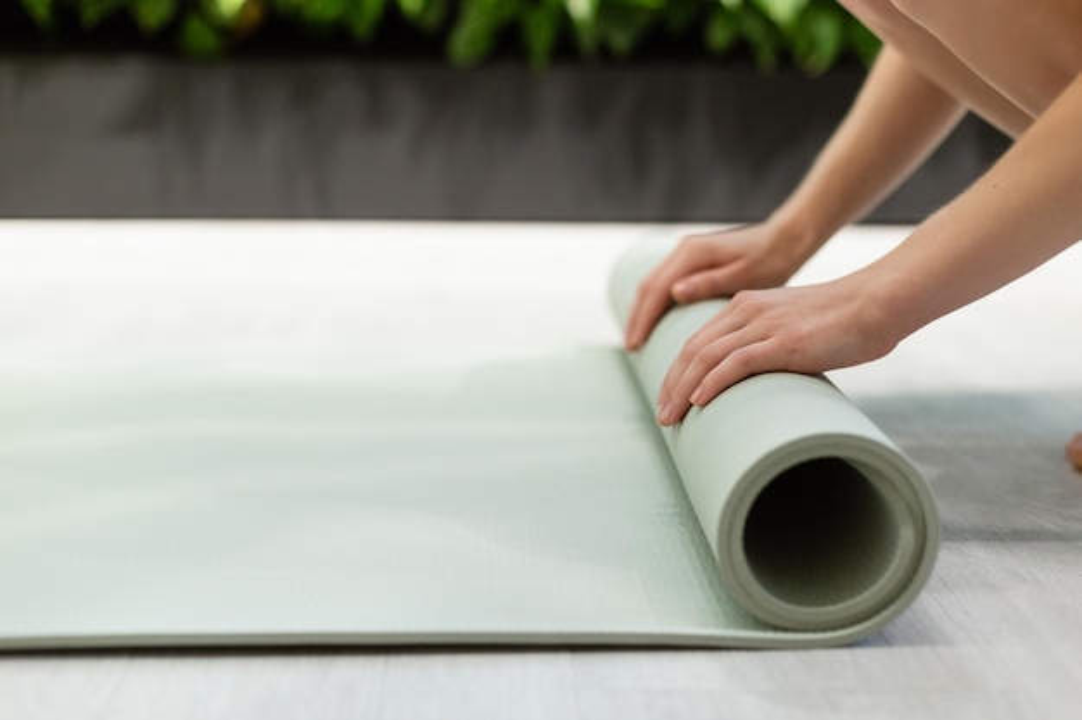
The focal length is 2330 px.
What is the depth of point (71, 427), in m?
2.036
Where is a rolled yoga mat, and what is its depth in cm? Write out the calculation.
Position in the image: (790, 486)
Endpoints: (614, 271), (894, 613)
Span in pixels = √((894 − 614)² + (613 − 271)²) = 442 px
True span ≈ 31.0 cm
Depth = focal length × true span / span in pixels = 2330 × 31.0 / 442 = 163.4 cm
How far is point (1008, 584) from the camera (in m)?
1.724
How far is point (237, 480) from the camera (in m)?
1.887
